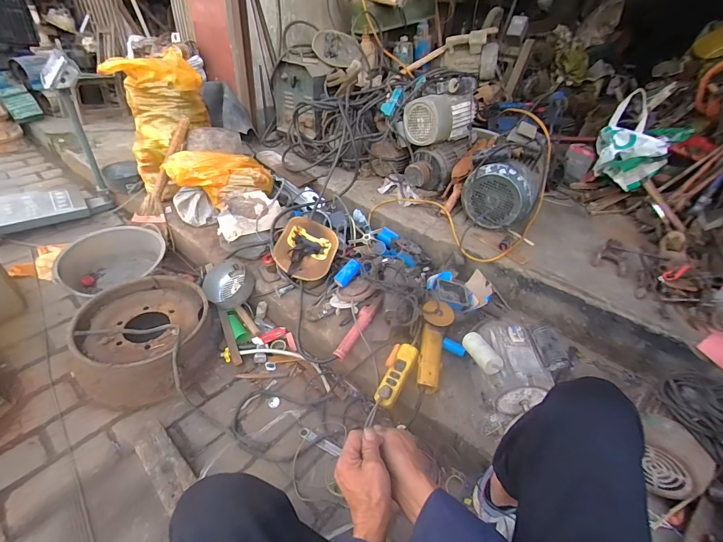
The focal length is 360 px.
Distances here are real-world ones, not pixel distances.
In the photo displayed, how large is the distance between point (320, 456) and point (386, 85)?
1549 mm

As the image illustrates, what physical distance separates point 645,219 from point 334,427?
144.0 cm

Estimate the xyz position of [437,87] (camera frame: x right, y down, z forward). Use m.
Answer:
(0.329, -0.799, 1.545)

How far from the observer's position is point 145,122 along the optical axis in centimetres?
160.4

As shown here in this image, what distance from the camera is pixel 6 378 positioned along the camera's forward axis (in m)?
1.149

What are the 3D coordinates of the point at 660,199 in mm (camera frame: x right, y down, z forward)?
(1178, -284, 1401)

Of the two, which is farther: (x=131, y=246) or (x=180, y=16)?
(x=180, y=16)

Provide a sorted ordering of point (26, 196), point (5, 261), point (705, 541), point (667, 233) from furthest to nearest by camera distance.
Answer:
point (26, 196) > point (5, 261) > point (667, 233) > point (705, 541)

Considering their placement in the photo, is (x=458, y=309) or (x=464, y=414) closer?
(x=464, y=414)

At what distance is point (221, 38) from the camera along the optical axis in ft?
5.727

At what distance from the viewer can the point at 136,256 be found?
1.592 metres

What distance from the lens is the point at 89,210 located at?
1.838 metres

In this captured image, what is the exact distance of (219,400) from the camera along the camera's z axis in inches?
44.01

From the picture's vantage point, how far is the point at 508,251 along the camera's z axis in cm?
125.8

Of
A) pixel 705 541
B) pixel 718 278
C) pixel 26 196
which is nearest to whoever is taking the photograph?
pixel 705 541

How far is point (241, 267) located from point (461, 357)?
891 mm

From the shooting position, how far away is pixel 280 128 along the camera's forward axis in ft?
6.455

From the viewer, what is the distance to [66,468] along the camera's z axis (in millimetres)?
968

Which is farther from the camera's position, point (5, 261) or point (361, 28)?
point (361, 28)

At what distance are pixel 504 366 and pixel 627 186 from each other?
3.852 feet

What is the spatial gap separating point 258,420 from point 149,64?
147.1cm

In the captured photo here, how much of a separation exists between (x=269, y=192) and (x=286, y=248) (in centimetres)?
45.9

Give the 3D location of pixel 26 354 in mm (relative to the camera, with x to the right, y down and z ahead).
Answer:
(-1152, 288, 1221)
